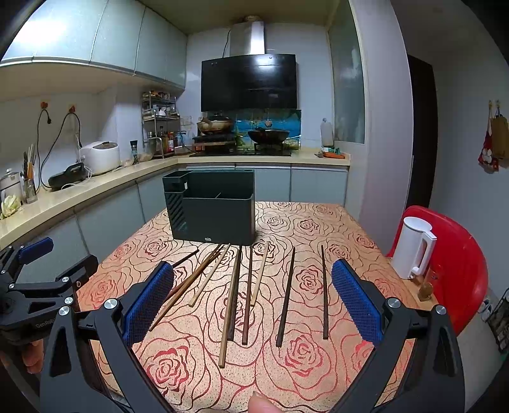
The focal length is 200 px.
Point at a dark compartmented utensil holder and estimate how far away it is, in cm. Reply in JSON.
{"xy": [211, 205], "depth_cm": 42.3}
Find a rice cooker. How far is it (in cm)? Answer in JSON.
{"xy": [101, 155], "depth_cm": 90.6}
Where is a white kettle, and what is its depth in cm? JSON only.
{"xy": [416, 243], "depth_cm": 52.5}
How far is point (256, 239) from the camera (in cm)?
47.6
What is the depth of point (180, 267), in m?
0.37
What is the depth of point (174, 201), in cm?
43.5
